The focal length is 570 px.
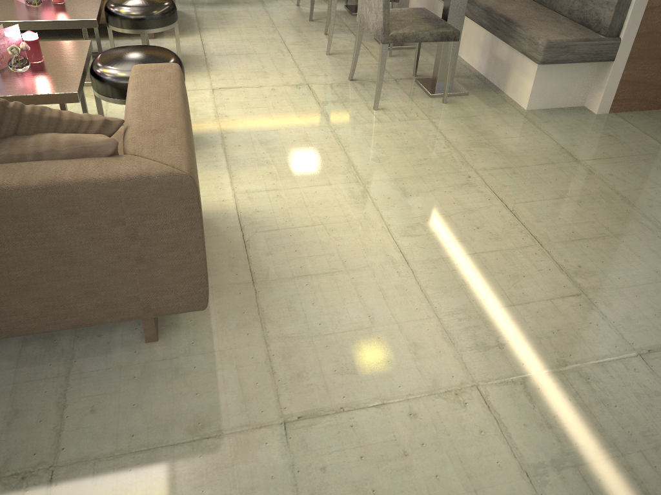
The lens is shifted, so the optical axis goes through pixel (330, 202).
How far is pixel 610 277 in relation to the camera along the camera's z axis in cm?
216

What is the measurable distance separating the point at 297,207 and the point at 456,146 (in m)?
1.01

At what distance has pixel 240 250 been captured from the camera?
2.19 m

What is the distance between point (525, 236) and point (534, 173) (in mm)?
557

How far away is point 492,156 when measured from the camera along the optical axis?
290cm

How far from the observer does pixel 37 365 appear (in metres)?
1.70

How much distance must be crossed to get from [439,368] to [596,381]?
19.0 inches

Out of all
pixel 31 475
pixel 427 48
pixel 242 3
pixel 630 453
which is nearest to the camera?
pixel 31 475

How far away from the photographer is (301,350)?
1791mm

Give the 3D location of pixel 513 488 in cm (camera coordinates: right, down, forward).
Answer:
(47, 73, 145)

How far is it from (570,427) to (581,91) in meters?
2.40

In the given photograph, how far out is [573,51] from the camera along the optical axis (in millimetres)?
3123

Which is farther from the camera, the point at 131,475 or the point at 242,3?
the point at 242,3

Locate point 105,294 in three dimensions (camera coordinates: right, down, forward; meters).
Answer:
(-0.63, 0.26, 1.59)

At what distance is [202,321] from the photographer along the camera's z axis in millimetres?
1873

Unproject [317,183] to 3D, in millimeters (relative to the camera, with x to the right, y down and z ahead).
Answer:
(-61, -88, 2613)

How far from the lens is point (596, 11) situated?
10.5 ft

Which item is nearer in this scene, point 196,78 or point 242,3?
point 196,78

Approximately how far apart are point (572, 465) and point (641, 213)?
142 cm

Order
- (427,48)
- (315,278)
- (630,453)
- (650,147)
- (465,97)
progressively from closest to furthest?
(630,453), (315,278), (650,147), (465,97), (427,48)

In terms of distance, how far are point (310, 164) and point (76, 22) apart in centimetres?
155

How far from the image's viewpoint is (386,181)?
2657mm

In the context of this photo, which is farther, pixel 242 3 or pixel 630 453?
pixel 242 3
